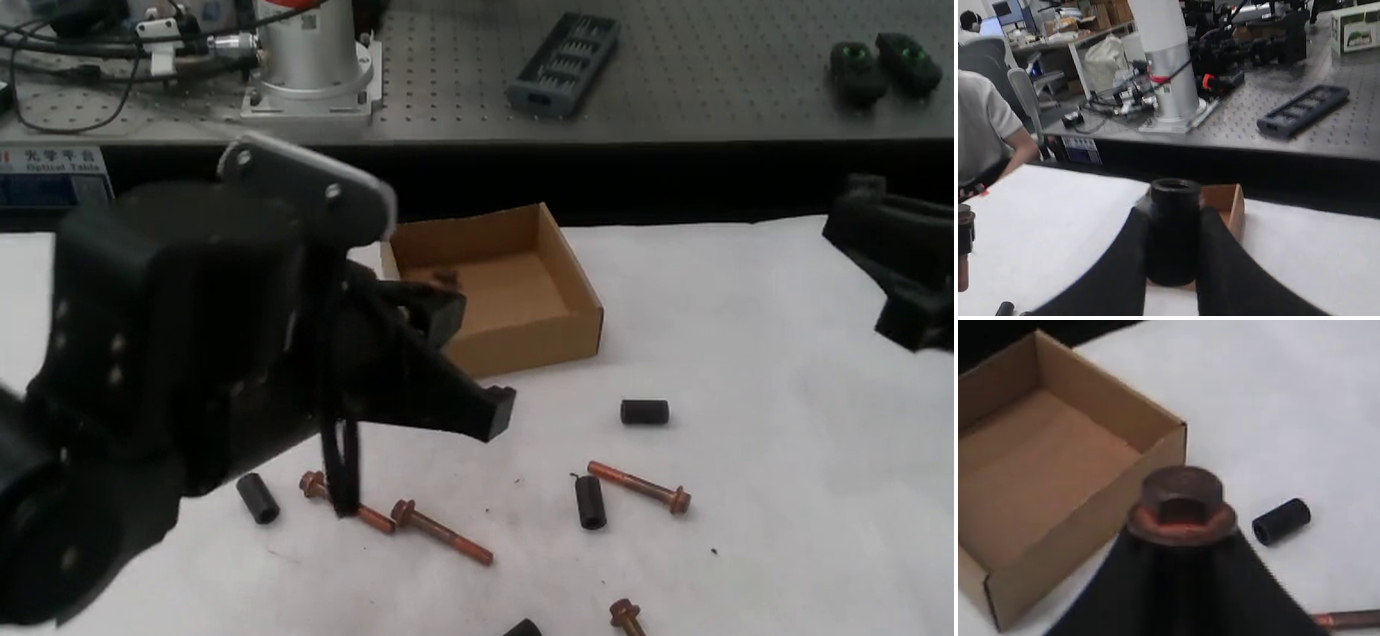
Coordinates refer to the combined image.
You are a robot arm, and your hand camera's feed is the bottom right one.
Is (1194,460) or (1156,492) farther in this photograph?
(1194,460)

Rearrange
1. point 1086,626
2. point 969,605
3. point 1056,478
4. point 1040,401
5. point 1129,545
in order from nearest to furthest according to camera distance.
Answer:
point 1086,626, point 1129,545, point 969,605, point 1056,478, point 1040,401

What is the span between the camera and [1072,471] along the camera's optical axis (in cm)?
39.9

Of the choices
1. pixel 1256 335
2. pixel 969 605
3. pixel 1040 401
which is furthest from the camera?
pixel 1256 335

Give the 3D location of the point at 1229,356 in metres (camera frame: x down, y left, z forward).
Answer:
(-0.104, -0.052, 0.491)

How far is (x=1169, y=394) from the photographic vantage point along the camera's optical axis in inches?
18.01

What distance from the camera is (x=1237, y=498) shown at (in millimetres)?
389

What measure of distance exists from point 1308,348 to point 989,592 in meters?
0.34

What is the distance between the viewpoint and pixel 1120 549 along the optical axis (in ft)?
0.34

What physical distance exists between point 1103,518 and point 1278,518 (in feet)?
0.34

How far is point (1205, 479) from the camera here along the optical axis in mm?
112

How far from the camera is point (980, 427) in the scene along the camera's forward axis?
0.42 meters

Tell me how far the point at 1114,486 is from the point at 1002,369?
0.15 metres

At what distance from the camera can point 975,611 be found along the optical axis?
332 millimetres

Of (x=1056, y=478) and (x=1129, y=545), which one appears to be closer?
(x=1129, y=545)

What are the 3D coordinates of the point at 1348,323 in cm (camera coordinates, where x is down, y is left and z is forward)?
(-14.3, -16.6, 52.8)

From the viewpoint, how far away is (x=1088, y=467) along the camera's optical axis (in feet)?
1.32

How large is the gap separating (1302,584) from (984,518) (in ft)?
0.64

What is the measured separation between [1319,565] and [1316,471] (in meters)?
0.07

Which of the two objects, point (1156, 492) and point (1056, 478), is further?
point (1056, 478)

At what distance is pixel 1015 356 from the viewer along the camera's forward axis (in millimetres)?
418

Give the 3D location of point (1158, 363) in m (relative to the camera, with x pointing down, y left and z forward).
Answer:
(-0.096, 0.009, 0.483)

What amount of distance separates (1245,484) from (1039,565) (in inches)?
5.87
